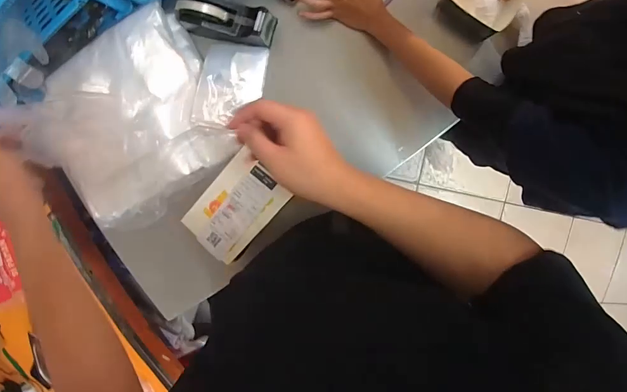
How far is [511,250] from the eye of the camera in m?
0.38

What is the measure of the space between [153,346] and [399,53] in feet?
2.63

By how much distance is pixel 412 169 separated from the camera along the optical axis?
1.52 meters

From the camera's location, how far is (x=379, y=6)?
0.58m

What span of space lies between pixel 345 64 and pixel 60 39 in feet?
1.85

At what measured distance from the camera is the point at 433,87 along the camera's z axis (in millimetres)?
551

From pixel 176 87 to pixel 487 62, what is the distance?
1.798 feet

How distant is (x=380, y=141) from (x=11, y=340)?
3.648 feet

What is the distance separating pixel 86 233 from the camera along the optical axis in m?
0.78

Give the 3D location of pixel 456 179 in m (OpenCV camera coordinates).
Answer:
(0.589, -0.057, 1.527)

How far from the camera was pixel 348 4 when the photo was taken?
0.57 m

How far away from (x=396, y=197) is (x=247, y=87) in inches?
14.03

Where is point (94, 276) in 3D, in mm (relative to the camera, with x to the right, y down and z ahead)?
(-473, 190, 749)

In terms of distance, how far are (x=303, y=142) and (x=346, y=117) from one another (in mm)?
281

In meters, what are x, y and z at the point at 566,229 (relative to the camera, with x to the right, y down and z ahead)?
(1.157, 0.186, 1.508)

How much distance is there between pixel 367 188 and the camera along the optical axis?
1.314 feet

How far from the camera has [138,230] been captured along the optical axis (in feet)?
2.29

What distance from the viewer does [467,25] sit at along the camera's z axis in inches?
23.65
